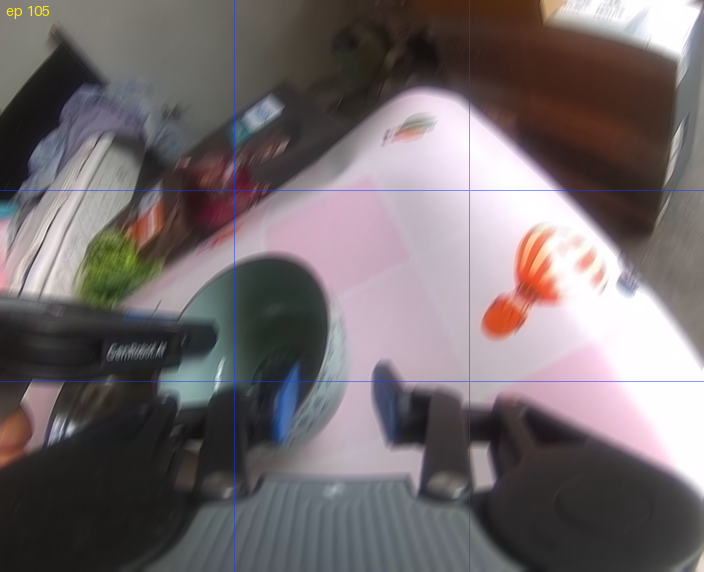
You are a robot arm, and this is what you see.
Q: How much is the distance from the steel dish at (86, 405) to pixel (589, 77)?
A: About 0.808 meters.
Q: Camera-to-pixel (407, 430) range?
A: 0.094 meters or so.
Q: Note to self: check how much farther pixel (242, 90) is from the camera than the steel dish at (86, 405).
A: Depth difference is 1.239 meters.
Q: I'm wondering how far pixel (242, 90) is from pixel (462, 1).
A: 1.176 meters
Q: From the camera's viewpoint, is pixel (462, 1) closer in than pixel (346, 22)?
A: yep
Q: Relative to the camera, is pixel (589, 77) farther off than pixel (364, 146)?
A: yep
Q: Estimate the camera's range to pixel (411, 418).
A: Close to 0.094 meters.
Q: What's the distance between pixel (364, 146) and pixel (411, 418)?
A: roughly 0.294 meters
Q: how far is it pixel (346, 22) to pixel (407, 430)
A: approx 1.724 meters
